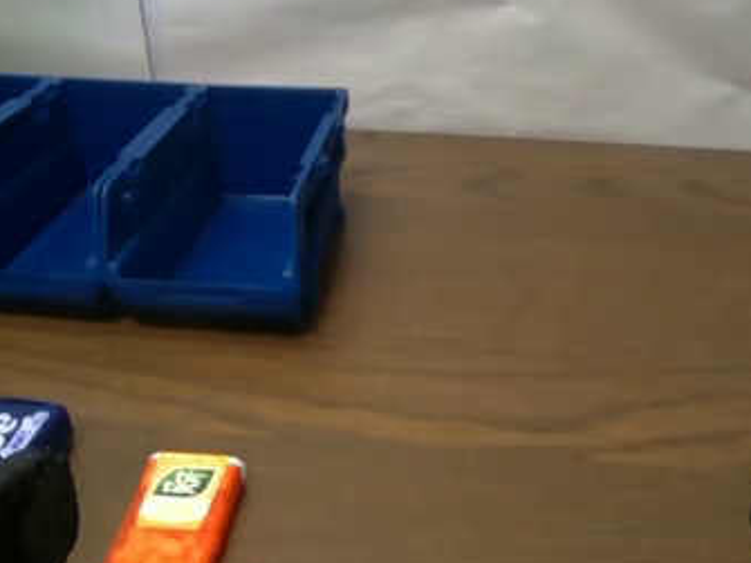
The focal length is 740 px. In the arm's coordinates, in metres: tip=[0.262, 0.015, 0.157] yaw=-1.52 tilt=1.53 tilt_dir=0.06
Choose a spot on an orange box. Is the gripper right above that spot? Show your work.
Orange box: at (167, 505)
Spot straight below the gripper: below the picture
Gap right in the picture ≈ -0.096 m
Gap up in the picture ≈ 0.112 m
Picture right, in the arm's axes = (cos(yaw), sin(yaw)) = (cos(-1.52), sin(-1.52)) = (0.051, -0.999)
Picture up, in the arm's axes = (-sin(yaw), cos(yaw)) = (0.999, 0.051)
Move = gap right · picture right + gap up · picture up = -0.096 · (0.051, -0.999) + 0.112 · (0.999, 0.051) = (0.107, 0.102) m
New position = tip + move = (0.262, 0.015) + (0.107, 0.102) = (0.369, 0.117) m
Length of the move = √(0.107² + 0.102²) = 0.148 m
Lined up (within 0.02 m)? 0.148 ≥ 0.02, so no
